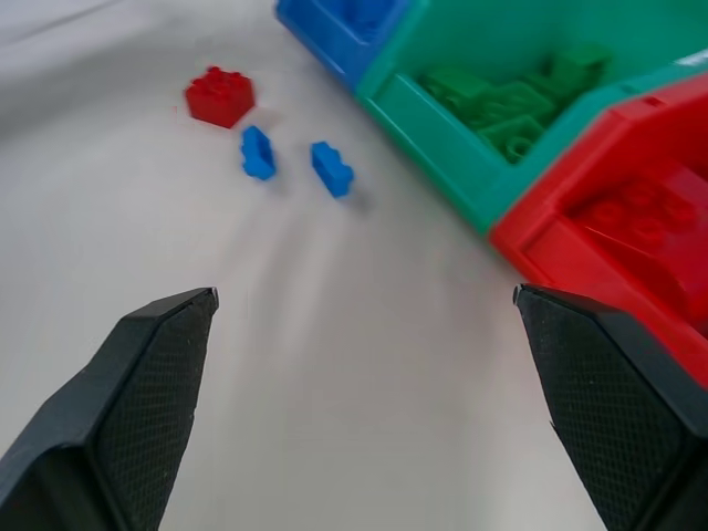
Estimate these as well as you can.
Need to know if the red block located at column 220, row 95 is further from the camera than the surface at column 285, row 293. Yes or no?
Yes.
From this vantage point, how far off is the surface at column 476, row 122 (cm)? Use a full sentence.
The surface at column 476, row 122 is at a depth of 23.2 centimetres.
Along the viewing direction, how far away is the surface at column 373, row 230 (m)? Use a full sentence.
From the lens, the surface at column 373, row 230 is about 0.220 metres away.
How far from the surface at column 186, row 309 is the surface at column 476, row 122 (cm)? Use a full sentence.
The vector from the surface at column 476, row 122 to the surface at column 186, row 309 has a length of 19.9 centimetres.
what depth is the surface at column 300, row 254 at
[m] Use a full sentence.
The surface at column 300, row 254 sits 0.210 metres from the camera.
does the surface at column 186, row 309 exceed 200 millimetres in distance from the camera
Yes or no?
No.
